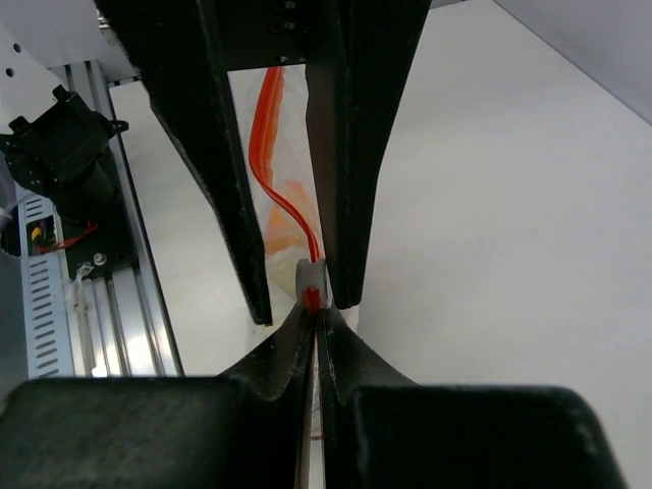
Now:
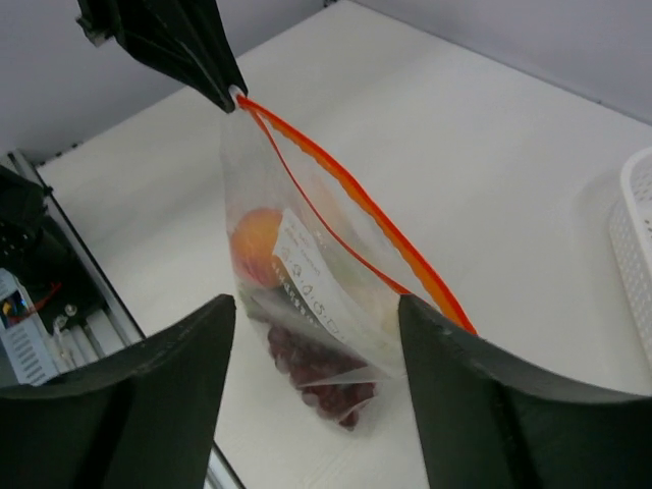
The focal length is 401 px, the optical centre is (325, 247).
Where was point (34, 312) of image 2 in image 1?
[61, 248]
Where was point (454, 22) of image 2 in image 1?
[606, 58]
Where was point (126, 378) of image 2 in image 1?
on the gripper
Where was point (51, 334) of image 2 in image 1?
[72, 279]
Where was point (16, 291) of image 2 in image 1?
[51, 217]
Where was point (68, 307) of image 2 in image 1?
[98, 255]
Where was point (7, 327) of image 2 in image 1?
[30, 255]
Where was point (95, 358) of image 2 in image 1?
[109, 321]
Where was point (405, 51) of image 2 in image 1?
[537, 75]
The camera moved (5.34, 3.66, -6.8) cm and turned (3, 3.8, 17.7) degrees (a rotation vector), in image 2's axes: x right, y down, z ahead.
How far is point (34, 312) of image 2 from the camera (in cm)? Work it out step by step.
Same point in image 1: (61, 248)
Lens distortion: small
Corrected for the turn = (61, 248) rotated by (-3, -3.8, -17.7) degrees = (36, 358)
Disparity in y = 358 − 312 = 46 px
Pixels from centre = 358 − 247 = 111 px
Depth = (focal length × move down − pixels from centre × move ahead) ÷ disparity = (401 × 3.66 − 111 × (-6.8)) ÷ 46 = (1467.66 − (-754.8)) ÷ 46 = 2222.46 ÷ 46 = 48.3 cm
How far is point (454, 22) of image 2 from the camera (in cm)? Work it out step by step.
Same point in image 1: (606, 58)
Lens distortion: small
Corrected for the turn = (606, 58) rotated by (-3, -3.8, -17.7) degrees = (500, 22)
Disparity in x = 500 − 454 = 46 px
Pixels from centre = 500 − 325 = 175 px
Depth = (focal length × move right − pixels from centre × move ahead) ÷ disparity = (401 × 5.34 − 175 × (-6.8)) ÷ 46 = (2141.34 − (-1190)) ÷ 46 = 3331.34 ÷ 46 = 72.4 cm
